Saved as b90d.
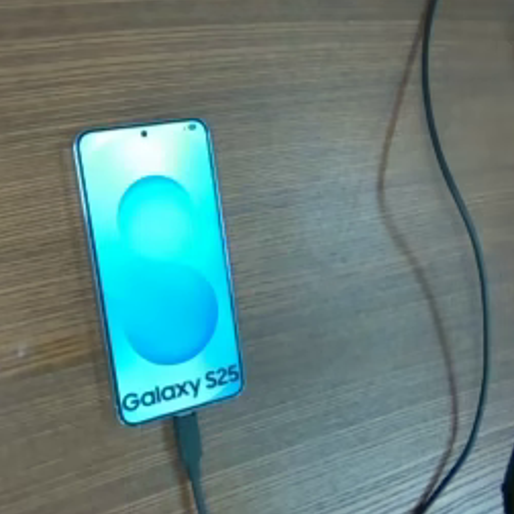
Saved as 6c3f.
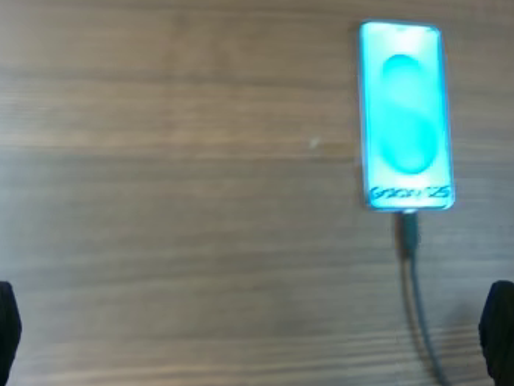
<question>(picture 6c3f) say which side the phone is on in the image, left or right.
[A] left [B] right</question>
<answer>[B] right</answer>
